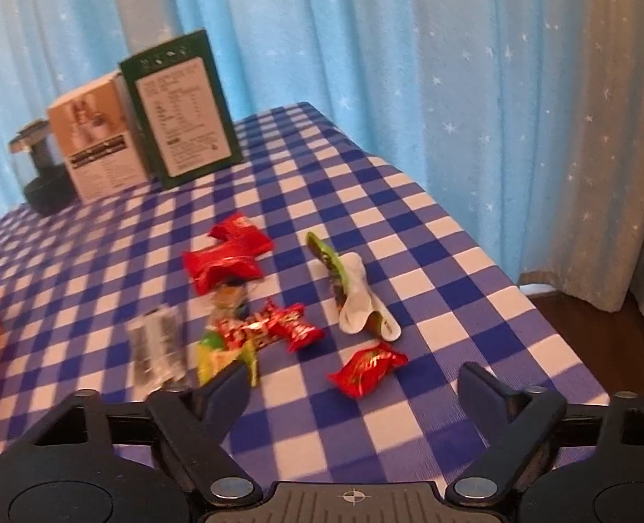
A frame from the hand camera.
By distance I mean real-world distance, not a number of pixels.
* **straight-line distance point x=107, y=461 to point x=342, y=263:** 26.0 cm
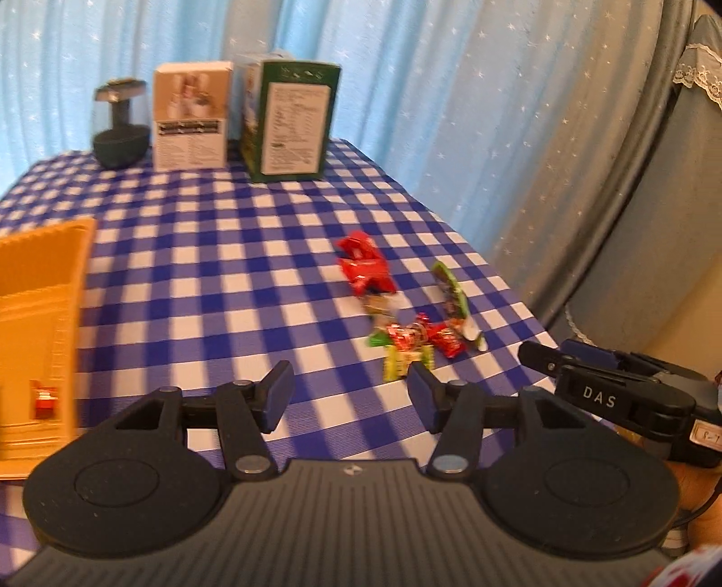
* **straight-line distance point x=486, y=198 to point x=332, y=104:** 70.3 cm
